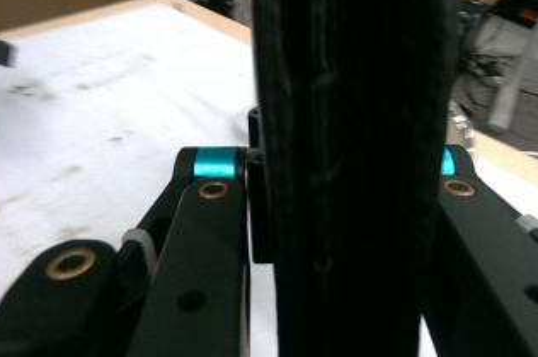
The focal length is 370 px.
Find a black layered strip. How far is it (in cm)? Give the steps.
Location: (354, 7)
Edge pixels: (264, 153), (441, 153)
Size in the image = 441 - 264 = 177 px
Actual size: about 2.8 cm
Depth = focal length * actual size / size in the image = 370 * 2.8 / 177 = 5.9 cm
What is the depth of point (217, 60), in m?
0.513
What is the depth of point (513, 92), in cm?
153.0
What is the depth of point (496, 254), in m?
0.060
